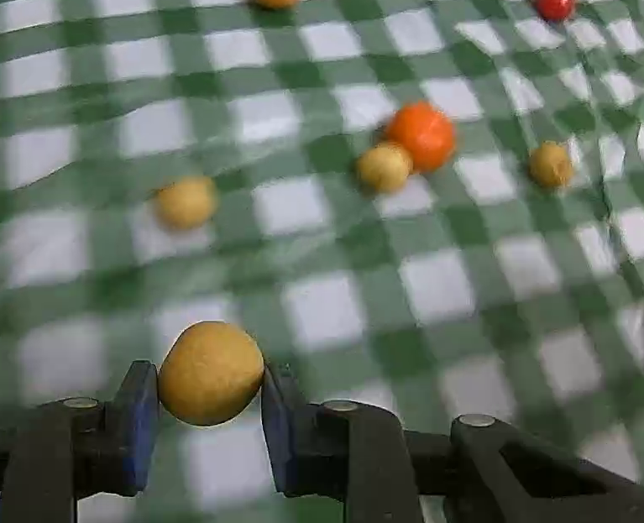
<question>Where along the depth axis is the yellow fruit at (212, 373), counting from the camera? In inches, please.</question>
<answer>5.3 in</answer>
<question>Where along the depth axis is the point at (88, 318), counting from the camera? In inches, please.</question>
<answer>10.2 in</answer>
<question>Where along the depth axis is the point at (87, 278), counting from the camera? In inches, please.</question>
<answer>10.6 in</answer>
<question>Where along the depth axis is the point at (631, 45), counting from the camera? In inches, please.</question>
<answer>17.9 in</answer>
